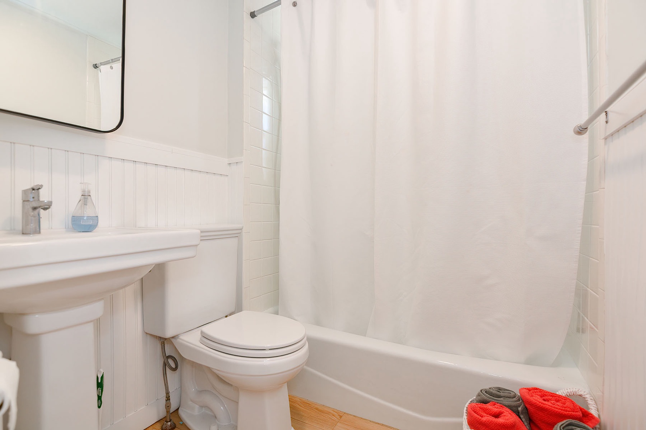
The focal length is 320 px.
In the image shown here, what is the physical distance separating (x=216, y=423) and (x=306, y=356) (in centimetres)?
52

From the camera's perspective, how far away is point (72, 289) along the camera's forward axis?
2.49ft

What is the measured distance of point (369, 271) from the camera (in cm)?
150

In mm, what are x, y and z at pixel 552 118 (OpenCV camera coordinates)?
(808, -340, 1120)

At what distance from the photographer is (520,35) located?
1162mm

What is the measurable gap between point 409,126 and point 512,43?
455mm

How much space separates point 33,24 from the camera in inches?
39.0

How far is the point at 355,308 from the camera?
153cm

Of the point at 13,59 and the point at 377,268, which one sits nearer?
the point at 13,59

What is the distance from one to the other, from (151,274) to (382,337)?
39.5 inches

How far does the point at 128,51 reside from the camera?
126 centimetres

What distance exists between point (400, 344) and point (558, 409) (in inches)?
23.6

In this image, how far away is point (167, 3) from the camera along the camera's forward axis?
4.65 ft

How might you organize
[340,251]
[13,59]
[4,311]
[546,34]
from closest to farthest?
1. [4,311]
2. [13,59]
3. [546,34]
4. [340,251]

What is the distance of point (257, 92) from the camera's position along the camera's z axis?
1.71 metres

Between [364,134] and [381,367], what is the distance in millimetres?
1022

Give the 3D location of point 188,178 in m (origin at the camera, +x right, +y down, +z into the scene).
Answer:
(-0.63, -0.17, 1.48)

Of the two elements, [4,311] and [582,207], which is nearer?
[4,311]

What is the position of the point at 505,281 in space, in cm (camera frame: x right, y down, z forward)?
(69, 25, 119)

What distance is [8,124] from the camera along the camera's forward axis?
3.09 ft

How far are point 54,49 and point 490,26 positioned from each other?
1528 mm

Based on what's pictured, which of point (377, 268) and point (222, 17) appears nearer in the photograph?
point (377, 268)

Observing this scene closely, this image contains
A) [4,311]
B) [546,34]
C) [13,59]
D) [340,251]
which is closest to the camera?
[4,311]
